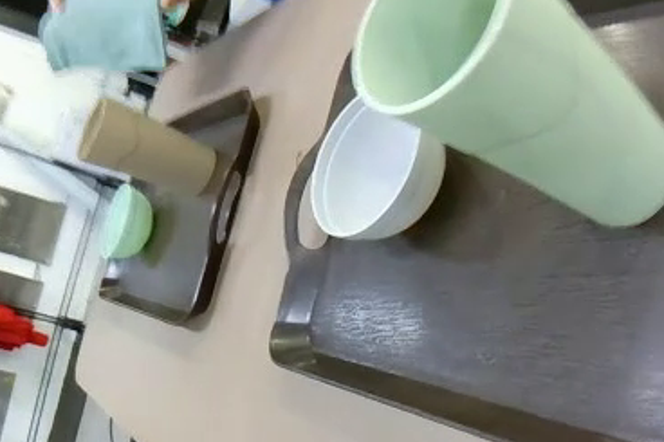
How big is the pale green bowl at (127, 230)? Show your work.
True size ≈ 9.7 cm
Opposite edges: (118, 257), (139, 192)
Size in the image = sqrt((139 - 118)^2 + (257 - 192)^2) = 68 px
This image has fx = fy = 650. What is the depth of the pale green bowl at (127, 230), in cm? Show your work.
Depth = focal length * true size / size in the image = 650 * 9.7 / 68 = 92.7 cm
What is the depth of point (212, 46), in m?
0.957
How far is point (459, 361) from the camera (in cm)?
39.0
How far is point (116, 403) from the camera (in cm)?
90.4
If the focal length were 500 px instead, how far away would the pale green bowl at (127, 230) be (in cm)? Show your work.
Depth = focal length * true size / size in the image = 500 * 9.7 / 68 = 71.3 cm
